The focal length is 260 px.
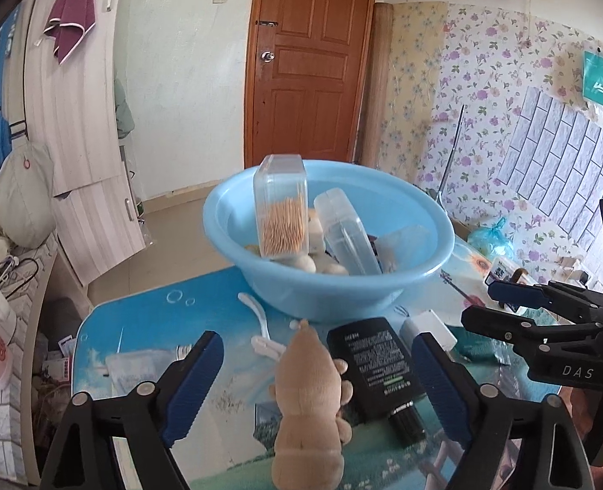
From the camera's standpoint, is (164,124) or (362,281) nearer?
(362,281)

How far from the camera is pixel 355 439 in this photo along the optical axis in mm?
152

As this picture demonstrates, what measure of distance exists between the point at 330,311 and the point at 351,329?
2.5 centimetres

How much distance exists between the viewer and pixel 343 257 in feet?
0.703

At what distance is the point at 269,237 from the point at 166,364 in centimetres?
12.7

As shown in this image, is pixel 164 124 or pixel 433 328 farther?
pixel 164 124

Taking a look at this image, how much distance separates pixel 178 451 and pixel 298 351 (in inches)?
4.99

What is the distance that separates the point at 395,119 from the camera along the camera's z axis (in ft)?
5.303

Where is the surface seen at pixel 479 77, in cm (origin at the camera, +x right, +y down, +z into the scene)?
(94.5, -94.8, 97.2)

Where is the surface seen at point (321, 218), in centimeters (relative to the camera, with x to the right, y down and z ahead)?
(1.7, -2.2, 21.9)

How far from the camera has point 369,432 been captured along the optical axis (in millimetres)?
156

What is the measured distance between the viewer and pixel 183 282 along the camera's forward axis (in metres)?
0.284

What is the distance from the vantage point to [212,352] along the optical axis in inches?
3.87

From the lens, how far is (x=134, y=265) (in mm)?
1069

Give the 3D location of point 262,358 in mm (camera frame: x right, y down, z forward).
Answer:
(-35, 98, 212)

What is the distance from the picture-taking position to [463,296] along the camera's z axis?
28.2cm

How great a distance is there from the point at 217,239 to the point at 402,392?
0.593 feet

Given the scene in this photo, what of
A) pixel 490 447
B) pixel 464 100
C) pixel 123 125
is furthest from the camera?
pixel 464 100

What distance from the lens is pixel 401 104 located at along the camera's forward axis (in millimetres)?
1524

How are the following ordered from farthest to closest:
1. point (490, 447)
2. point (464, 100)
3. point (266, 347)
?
point (464, 100) → point (266, 347) → point (490, 447)

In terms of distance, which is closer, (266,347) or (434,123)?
(266,347)

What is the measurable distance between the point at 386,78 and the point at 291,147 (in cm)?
86.2

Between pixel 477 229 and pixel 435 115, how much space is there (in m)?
0.742
